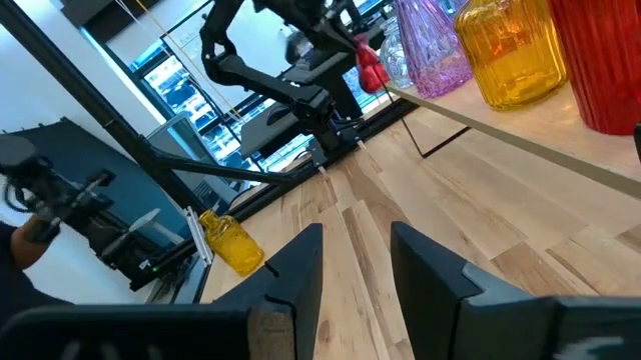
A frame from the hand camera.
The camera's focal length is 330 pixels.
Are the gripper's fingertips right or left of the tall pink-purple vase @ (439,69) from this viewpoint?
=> Left
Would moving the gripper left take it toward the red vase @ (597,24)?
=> No
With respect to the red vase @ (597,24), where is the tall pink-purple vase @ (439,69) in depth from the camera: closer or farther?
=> Farther
